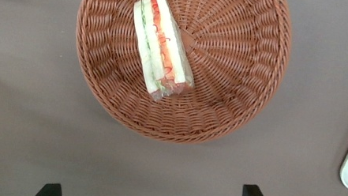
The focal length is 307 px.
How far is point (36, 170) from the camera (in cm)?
54.1
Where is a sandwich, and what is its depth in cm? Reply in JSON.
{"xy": [161, 47], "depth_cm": 37.7}
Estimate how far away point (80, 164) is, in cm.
53.5
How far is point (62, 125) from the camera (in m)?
0.517
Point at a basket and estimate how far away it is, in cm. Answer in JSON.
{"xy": [238, 0], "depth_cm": 43.9}
